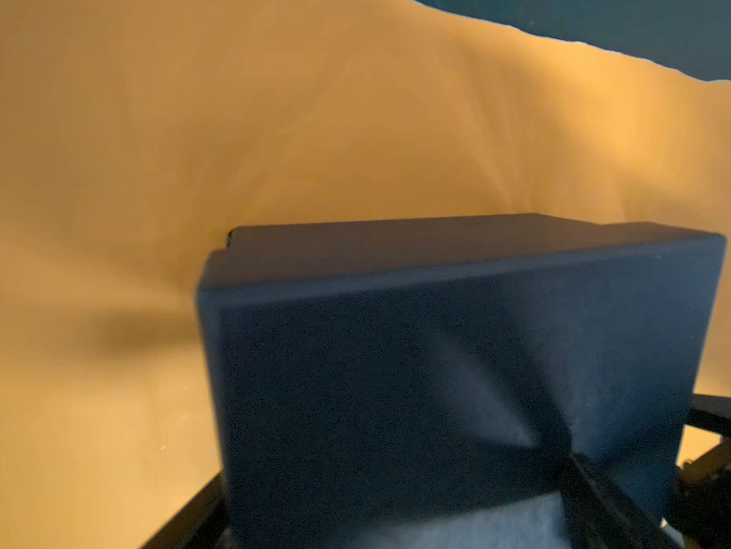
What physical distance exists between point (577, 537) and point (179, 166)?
14.3 cm

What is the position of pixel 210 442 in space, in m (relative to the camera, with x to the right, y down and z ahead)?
(-0.054, 0.056, 0.135)

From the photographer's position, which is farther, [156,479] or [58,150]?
[156,479]

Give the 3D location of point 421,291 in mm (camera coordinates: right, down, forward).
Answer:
(11, 3, 65)

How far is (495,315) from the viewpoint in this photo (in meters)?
0.070

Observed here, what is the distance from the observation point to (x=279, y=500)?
6.5 cm

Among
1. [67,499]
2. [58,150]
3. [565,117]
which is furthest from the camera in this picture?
[565,117]

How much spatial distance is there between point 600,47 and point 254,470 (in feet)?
0.630

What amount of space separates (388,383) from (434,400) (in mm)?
11

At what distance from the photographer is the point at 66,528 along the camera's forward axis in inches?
5.03

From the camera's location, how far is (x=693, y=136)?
173 mm

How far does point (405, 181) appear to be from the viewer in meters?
0.133

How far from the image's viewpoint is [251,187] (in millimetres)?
119

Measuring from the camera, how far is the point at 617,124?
0.513 ft

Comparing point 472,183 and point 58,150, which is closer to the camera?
point 58,150

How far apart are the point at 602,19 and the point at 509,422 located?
166 mm

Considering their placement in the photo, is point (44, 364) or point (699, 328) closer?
point (699, 328)

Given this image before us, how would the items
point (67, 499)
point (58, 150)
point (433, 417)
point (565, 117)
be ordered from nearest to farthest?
point (433, 417)
point (58, 150)
point (67, 499)
point (565, 117)

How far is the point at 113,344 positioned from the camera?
119mm

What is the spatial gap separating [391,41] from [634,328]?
11.1 cm

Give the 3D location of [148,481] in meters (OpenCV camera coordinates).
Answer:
(-0.073, 0.066, 0.132)

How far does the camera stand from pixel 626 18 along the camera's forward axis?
0.482 ft

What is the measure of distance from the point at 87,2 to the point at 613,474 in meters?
0.180
